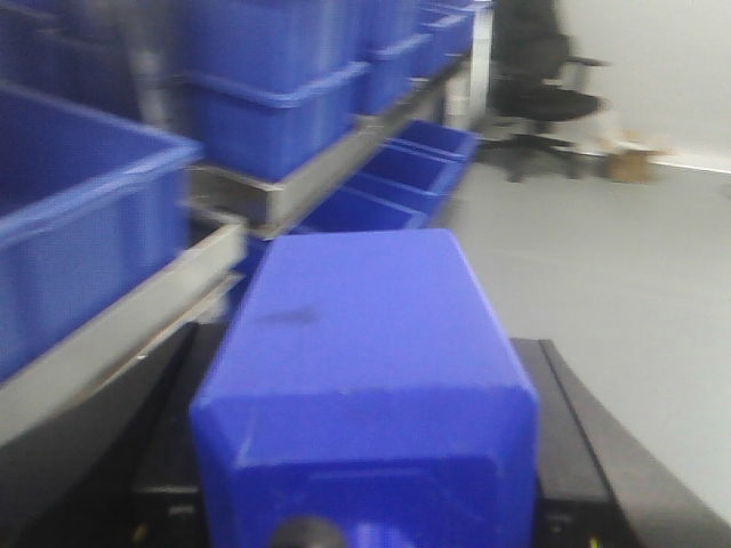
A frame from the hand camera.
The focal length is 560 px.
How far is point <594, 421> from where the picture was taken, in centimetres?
9.0
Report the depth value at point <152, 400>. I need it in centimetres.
9.2
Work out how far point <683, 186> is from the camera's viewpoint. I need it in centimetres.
294.0
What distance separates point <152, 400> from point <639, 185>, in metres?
3.273
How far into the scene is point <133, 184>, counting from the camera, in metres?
0.627
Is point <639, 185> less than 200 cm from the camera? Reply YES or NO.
NO
